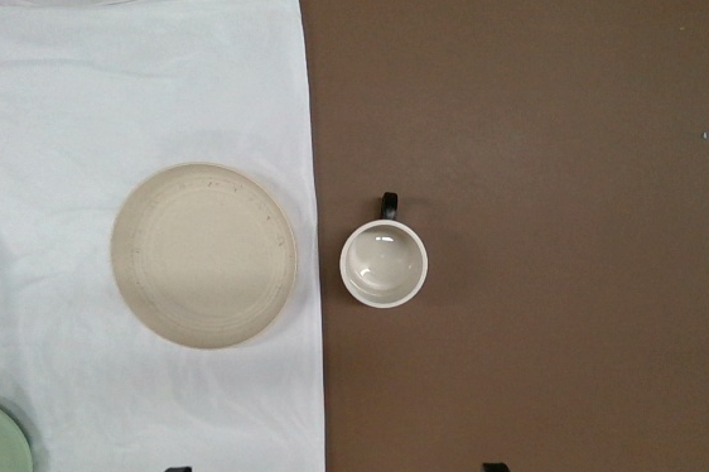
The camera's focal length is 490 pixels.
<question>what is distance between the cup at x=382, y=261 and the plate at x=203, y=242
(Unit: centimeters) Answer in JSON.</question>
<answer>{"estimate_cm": 22.4}</answer>
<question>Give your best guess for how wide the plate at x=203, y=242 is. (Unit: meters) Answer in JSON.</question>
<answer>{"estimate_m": 0.227}</answer>
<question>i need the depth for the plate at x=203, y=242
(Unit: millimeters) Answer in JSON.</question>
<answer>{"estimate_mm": 606}</answer>
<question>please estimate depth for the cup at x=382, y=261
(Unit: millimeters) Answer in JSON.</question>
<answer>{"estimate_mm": 614}</answer>
